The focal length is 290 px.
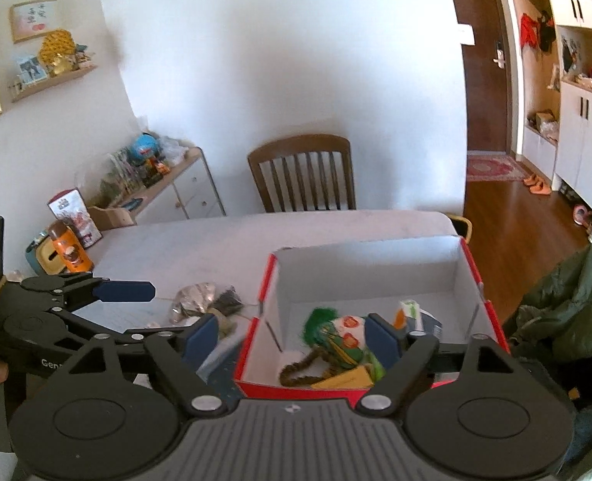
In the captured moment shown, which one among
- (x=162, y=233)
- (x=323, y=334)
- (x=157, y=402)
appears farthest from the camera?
(x=162, y=233)

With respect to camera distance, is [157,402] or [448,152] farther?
[448,152]

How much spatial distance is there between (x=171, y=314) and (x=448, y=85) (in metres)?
1.27

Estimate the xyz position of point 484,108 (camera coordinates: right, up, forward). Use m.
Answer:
(1.856, 1.318, 2.184)

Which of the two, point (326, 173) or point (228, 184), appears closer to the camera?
point (326, 173)

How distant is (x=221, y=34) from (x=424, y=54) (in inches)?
34.16

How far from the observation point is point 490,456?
0.103ft

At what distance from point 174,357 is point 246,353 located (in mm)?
236

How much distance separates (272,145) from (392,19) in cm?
76.6

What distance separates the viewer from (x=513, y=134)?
216.5cm

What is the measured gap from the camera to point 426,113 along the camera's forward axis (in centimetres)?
107.4

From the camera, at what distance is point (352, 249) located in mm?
403

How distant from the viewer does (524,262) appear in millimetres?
1293

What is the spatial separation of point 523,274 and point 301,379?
5.049 ft

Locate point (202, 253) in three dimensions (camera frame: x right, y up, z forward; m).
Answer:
(-0.224, -0.030, 0.666)

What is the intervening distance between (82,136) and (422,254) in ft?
4.57

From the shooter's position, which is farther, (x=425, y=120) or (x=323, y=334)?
(x=425, y=120)

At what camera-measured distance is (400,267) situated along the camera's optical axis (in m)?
0.41

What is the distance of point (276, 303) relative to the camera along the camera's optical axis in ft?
1.33

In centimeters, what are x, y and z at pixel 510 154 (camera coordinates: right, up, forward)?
(224.9, 92.6, 232.1)

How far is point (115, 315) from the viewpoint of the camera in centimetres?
54.4

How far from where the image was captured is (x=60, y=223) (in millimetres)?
640

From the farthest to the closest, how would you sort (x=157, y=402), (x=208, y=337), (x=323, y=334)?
(x=323, y=334) → (x=208, y=337) → (x=157, y=402)
